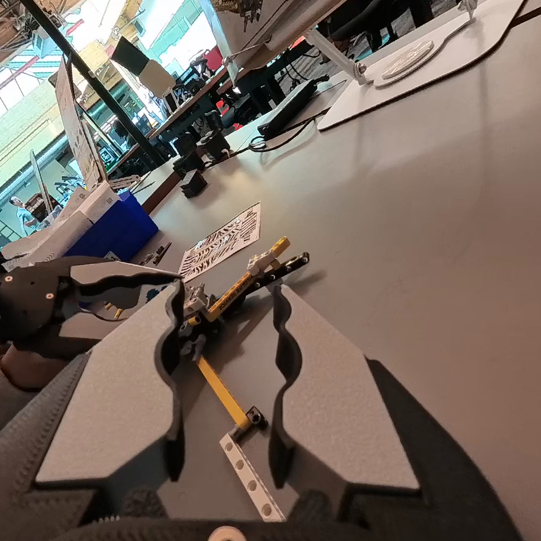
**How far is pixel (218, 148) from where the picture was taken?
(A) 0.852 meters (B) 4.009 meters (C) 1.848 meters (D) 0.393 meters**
A

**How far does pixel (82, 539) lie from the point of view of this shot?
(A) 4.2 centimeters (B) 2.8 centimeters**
A

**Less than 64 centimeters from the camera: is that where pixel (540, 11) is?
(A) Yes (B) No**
A

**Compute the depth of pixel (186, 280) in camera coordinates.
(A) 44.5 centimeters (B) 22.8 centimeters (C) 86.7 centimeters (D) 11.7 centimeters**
A

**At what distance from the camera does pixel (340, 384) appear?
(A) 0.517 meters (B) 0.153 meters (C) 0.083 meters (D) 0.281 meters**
C

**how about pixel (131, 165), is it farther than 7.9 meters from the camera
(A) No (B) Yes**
A

